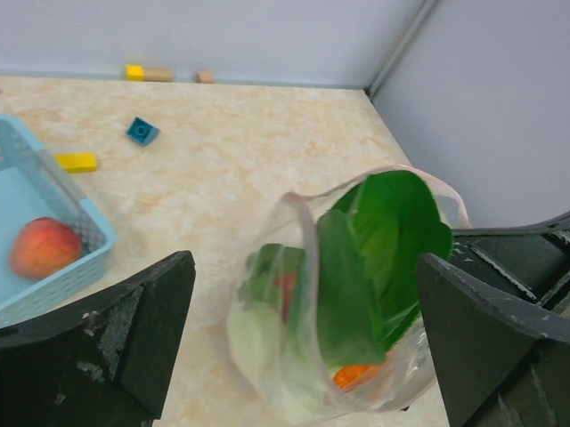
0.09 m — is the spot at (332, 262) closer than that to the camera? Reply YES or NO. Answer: NO
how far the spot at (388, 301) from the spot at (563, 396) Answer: About 0.181 m.
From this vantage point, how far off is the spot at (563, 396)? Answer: 0.061 m, roughly.
